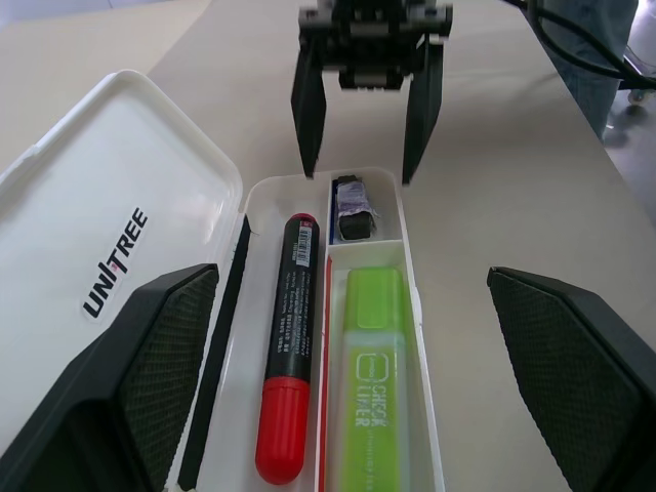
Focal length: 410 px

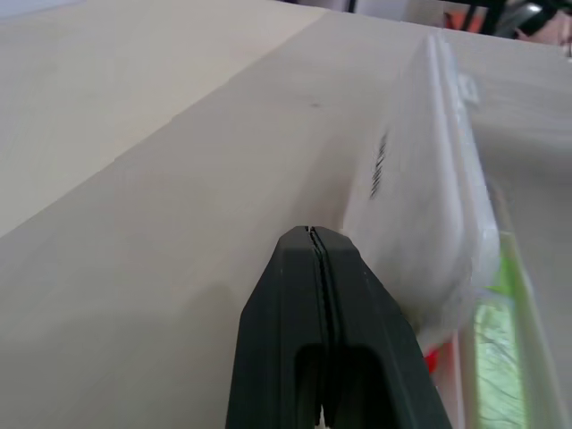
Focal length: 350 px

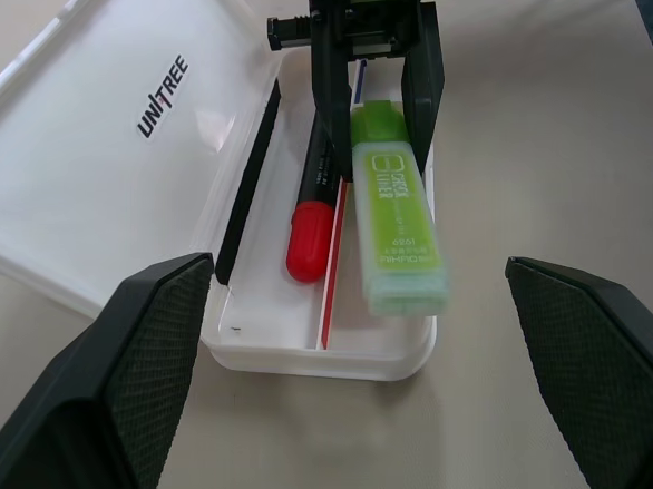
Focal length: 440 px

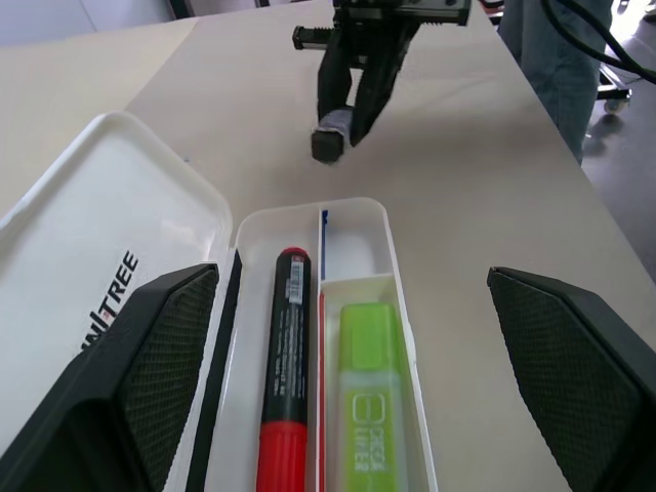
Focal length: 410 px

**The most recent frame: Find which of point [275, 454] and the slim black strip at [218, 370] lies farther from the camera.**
slim black strip at [218, 370]

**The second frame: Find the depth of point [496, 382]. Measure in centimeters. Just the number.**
14.9

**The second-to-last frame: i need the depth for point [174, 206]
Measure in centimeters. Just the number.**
18.4

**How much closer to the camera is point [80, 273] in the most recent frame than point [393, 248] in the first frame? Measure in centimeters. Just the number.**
5.4

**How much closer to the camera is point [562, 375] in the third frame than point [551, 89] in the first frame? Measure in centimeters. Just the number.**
23.9

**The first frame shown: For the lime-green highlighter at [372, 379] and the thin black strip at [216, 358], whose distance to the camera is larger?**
thin black strip

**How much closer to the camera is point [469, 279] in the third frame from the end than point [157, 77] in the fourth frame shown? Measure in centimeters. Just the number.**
43.4

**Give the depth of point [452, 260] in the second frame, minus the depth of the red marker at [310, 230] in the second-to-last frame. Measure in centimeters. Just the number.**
-11.9

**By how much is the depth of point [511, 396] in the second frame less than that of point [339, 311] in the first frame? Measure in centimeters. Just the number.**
4.5

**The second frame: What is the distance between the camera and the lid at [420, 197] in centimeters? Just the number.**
9.6

